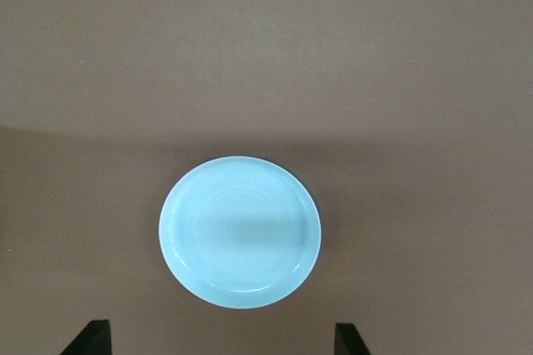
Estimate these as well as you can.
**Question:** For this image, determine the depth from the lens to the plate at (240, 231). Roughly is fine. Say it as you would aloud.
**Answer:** four hundred forty-nine millimetres

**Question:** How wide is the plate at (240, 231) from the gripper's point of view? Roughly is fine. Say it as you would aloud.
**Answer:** one hundred eighty-nine millimetres

